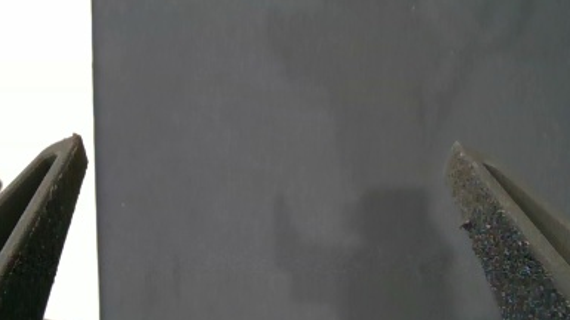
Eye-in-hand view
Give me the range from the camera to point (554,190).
354 millimetres

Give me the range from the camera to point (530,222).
101 millimetres

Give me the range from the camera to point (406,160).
376 millimetres

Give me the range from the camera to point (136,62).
424 millimetres

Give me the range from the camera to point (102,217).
428 millimetres

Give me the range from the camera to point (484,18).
367 millimetres

